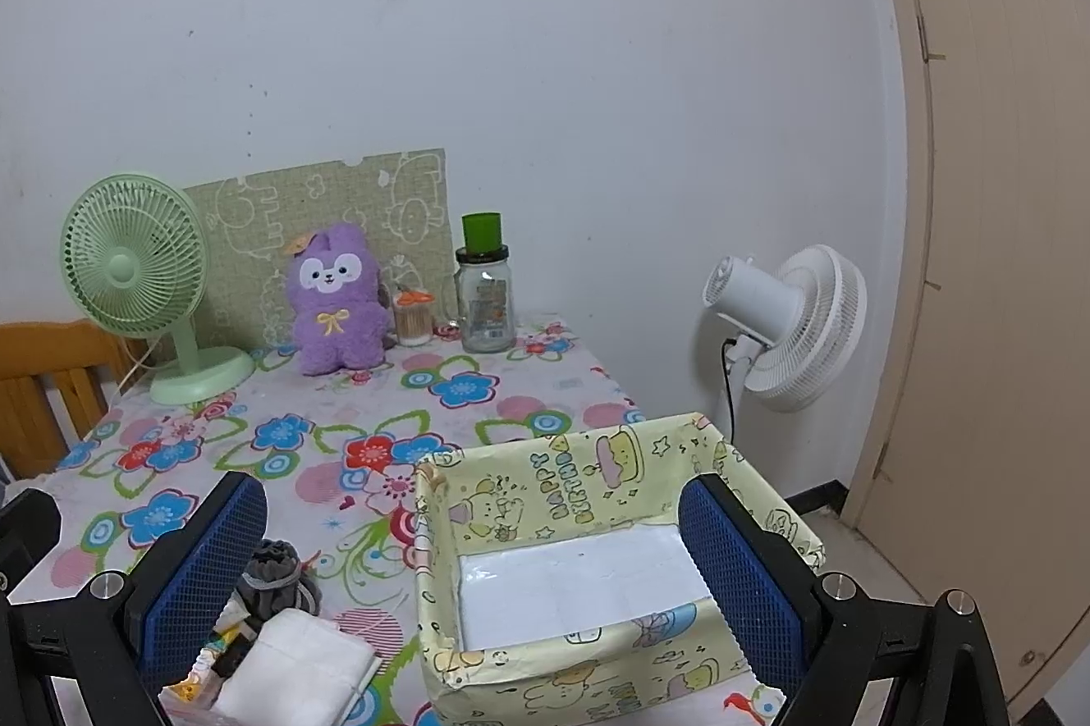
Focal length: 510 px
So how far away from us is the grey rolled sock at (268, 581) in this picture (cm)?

27.8 cm

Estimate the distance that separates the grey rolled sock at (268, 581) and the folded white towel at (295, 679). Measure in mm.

71 mm

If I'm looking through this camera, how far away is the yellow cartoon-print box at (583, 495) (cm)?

32.4 cm

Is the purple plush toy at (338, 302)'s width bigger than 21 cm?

no

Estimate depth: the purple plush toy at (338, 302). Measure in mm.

676 mm

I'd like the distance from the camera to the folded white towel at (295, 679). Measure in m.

0.227 m

